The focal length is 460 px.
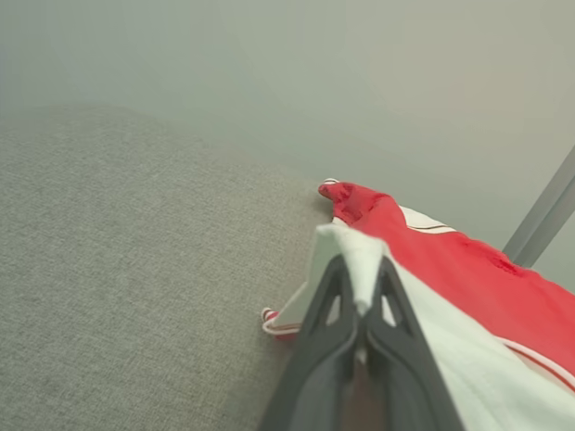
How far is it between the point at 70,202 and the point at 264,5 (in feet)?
1.662

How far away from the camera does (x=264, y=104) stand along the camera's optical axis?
764 mm

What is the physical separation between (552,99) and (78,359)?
71.3cm

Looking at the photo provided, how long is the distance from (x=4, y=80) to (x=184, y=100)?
322 mm

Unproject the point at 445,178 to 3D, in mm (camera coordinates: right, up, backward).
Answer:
(266, 63, -746)

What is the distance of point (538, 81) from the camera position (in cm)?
65.5

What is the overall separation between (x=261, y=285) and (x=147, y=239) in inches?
3.04

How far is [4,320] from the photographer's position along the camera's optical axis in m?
0.222

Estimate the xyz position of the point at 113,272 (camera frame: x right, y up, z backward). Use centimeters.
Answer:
(-9.7, -3.3, -26.7)

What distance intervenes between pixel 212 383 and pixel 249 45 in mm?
615

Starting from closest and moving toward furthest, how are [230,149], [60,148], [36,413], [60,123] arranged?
1. [36,413]
2. [60,148]
3. [60,123]
4. [230,149]

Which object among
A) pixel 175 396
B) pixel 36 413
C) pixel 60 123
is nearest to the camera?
pixel 36 413

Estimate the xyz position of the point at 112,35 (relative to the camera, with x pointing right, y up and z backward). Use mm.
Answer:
(-275, 285, -773)

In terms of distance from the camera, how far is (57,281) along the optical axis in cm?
25.1

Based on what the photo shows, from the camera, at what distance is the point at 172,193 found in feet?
1.171

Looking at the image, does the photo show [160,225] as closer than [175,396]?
No

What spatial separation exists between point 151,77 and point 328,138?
30.5 cm

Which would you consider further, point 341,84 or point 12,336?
point 341,84

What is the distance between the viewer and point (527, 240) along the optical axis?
0.760m

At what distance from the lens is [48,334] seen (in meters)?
0.223

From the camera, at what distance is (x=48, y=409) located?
194mm

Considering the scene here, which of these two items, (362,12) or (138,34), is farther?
(138,34)

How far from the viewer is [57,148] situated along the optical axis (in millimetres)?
372
